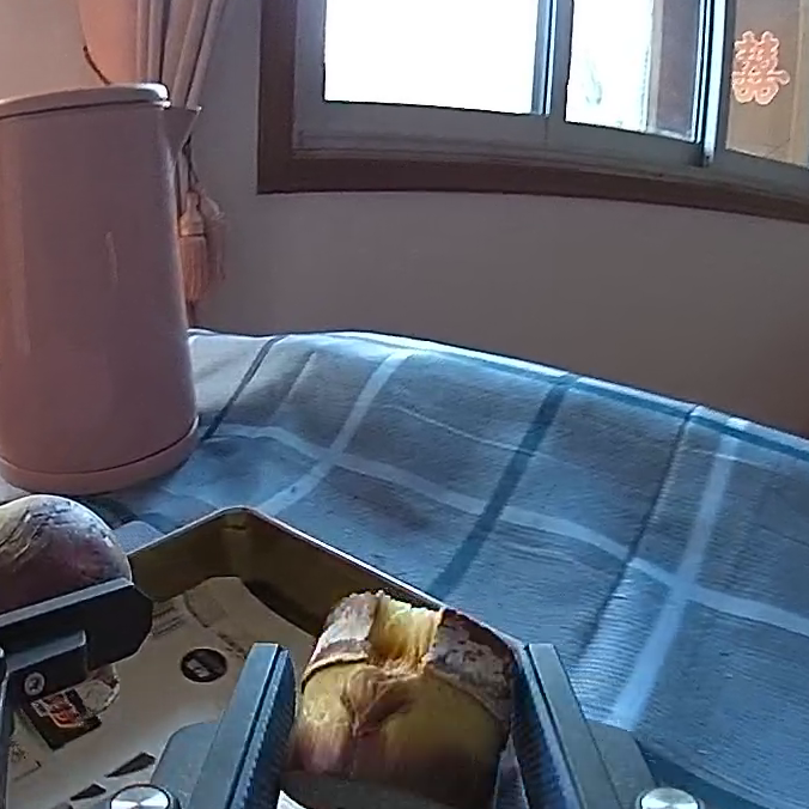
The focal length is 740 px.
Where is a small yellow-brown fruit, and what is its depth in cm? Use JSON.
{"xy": [403, 710], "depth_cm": 9.5}
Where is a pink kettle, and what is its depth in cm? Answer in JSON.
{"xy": [78, 370], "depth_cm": 38.2}
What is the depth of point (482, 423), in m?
0.410
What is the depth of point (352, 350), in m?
0.469
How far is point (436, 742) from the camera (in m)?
0.094
